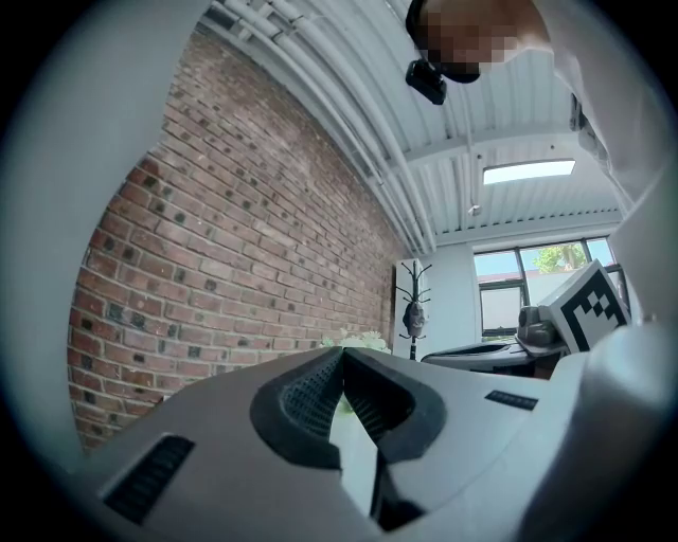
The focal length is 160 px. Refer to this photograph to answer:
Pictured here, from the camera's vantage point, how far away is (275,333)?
0.642 meters

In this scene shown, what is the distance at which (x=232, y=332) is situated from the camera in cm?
49.8

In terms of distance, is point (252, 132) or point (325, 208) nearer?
point (252, 132)

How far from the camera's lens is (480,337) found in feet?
6.413

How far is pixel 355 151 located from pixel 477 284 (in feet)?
9.012

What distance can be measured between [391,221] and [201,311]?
2.212 meters

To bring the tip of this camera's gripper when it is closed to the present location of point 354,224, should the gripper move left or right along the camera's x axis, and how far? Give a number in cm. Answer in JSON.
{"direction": "right", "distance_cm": 10.5}

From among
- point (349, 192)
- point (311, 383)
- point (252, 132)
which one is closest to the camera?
point (311, 383)

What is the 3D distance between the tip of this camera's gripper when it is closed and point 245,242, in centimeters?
62.3

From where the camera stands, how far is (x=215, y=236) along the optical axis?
481 millimetres

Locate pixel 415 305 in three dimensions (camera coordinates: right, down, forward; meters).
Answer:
(0.661, 0.318, 1.311)

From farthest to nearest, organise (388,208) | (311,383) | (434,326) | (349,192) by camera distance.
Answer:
(434,326) > (388,208) > (349,192) > (311,383)

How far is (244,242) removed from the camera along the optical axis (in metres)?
0.570

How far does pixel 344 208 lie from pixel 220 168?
34.12 inches

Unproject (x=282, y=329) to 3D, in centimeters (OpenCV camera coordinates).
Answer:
(-26.1, 27.2, 67.0)

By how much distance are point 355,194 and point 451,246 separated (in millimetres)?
2363

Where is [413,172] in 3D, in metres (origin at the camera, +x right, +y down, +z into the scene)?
(0.914, -1.219, 1.717)

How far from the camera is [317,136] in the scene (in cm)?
98.9

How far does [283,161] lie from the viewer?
2.428ft

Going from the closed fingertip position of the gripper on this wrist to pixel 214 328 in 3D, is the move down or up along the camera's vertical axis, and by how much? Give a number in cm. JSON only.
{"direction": "down", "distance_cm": 15.1}

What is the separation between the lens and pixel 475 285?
225.0 cm

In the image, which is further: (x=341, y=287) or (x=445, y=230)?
(x=445, y=230)

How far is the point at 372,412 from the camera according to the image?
6.5 cm

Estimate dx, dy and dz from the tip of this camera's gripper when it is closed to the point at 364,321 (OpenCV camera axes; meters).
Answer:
(0.193, 0.374, 1.159)

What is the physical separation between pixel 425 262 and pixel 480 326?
1.490 m

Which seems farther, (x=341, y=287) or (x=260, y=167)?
(x=341, y=287)

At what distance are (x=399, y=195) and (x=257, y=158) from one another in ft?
4.843
